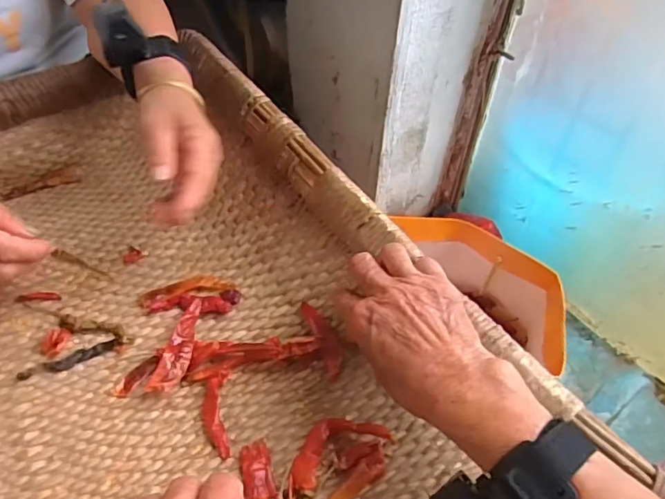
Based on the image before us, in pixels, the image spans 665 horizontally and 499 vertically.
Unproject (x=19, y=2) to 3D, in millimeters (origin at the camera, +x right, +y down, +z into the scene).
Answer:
(-334, -264, 571)

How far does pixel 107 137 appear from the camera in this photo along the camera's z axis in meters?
0.628

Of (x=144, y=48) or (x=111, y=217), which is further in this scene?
(x=111, y=217)

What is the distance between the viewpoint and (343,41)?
0.807 meters

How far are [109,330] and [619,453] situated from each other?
0.394 m

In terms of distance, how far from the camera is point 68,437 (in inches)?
15.28

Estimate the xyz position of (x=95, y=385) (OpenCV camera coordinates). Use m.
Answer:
(-0.186, 0.106, 0.419)

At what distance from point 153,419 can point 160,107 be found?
0.791ft

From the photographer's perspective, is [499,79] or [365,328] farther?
[499,79]

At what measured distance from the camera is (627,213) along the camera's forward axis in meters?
0.806

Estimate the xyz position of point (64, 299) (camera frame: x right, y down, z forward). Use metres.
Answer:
(-0.239, 0.045, 0.476)

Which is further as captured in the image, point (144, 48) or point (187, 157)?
point (144, 48)

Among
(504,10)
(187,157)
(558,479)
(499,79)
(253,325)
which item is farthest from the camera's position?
(499,79)

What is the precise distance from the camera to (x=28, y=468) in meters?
0.372

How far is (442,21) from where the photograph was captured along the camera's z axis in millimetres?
745

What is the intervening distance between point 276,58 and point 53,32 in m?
0.453

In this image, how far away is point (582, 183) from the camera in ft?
2.784

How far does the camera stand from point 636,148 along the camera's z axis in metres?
0.753

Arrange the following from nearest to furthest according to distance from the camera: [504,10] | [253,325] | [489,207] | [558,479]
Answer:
[558,479], [253,325], [504,10], [489,207]

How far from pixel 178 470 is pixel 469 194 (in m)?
0.813

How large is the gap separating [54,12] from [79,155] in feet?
0.543

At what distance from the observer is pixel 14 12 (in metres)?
0.570

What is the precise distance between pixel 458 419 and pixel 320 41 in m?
0.704
